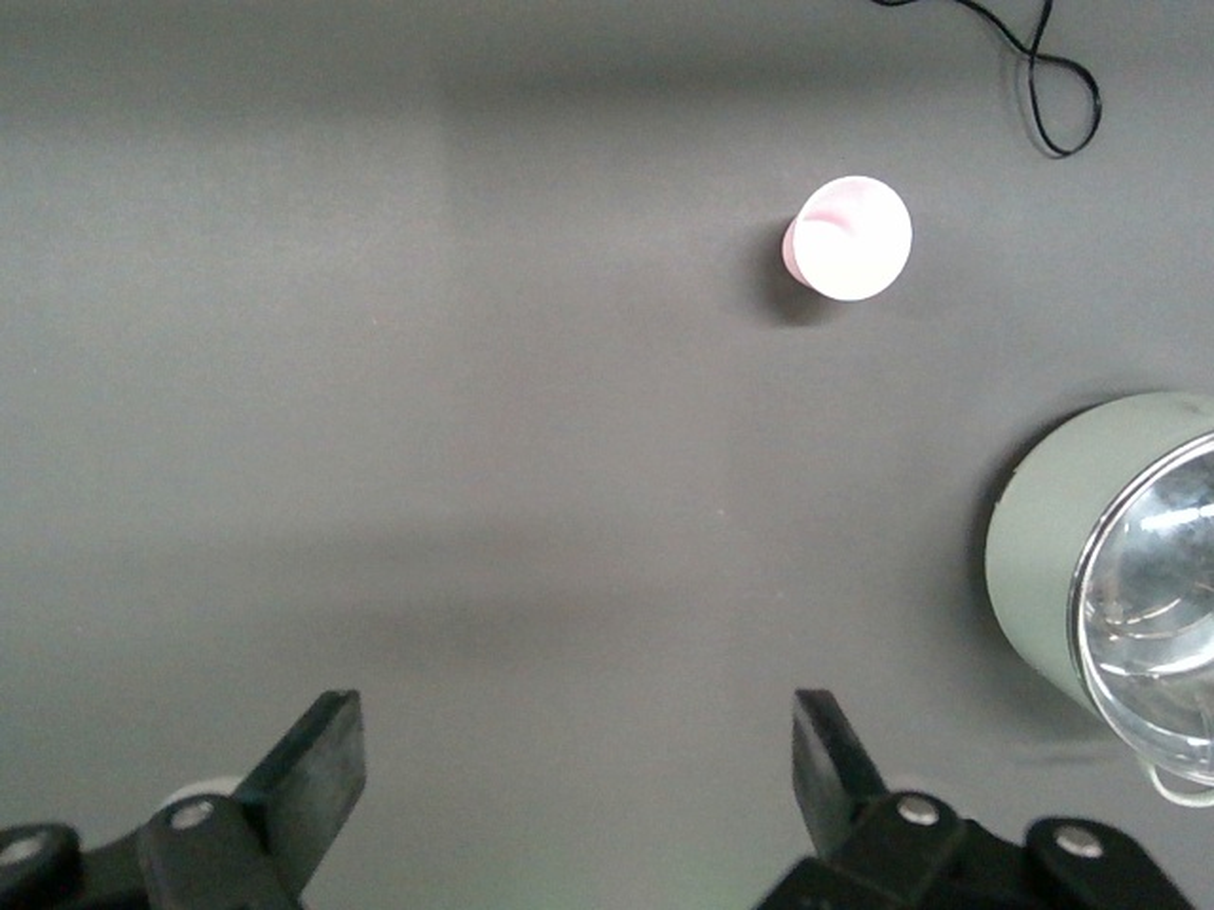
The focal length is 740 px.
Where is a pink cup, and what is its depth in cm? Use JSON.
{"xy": [852, 236], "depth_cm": 50.8}
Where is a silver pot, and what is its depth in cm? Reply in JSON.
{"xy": [1082, 550], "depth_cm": 45.4}
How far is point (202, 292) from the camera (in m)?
0.561
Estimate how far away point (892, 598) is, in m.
0.598
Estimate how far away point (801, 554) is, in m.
0.592
